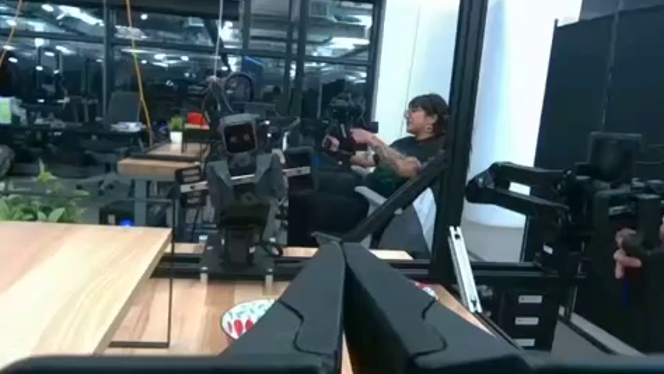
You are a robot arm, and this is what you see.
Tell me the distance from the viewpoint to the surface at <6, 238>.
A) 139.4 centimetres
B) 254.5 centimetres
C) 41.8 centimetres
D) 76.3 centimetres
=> C
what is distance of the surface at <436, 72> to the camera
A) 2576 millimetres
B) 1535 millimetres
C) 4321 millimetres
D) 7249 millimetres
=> C
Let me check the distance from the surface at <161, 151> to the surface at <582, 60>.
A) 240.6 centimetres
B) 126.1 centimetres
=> A
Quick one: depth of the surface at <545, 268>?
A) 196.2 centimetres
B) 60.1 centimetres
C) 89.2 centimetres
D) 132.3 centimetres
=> C
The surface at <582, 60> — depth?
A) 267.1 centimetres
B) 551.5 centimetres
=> A
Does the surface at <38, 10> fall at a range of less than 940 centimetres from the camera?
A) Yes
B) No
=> A
